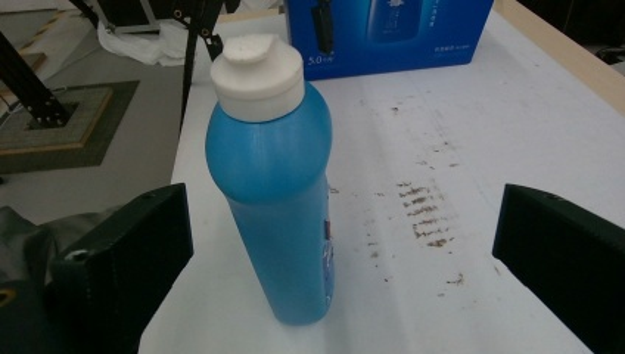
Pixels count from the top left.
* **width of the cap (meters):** 0.03
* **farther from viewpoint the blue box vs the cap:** blue box
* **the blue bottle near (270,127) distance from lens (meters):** 0.11
